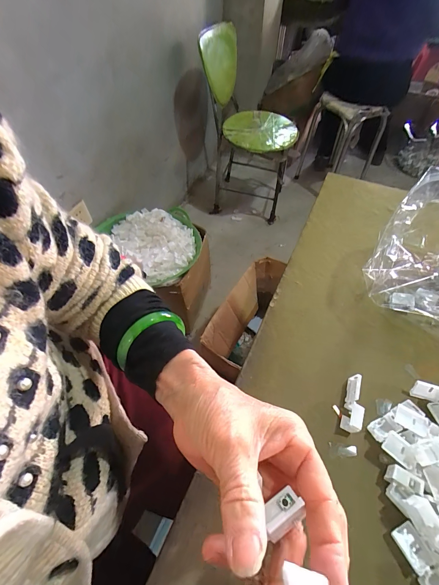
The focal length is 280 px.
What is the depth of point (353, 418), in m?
0.27
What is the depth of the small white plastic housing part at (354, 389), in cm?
29.2
